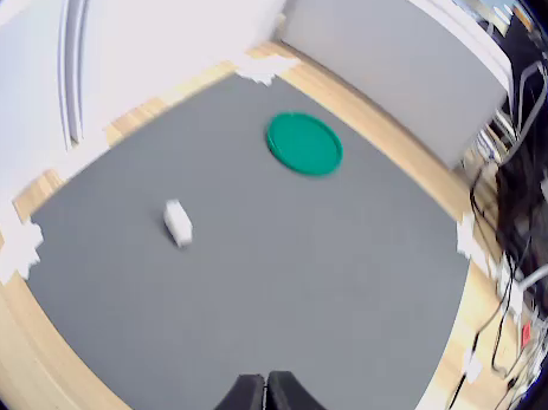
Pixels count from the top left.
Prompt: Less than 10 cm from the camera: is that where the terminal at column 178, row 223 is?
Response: no

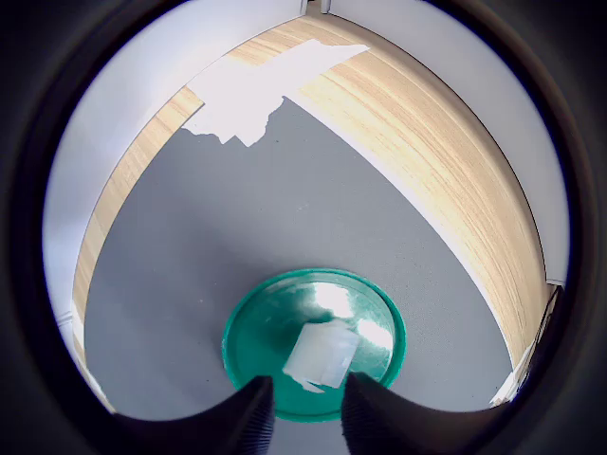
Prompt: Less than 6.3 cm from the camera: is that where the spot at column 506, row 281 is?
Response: no

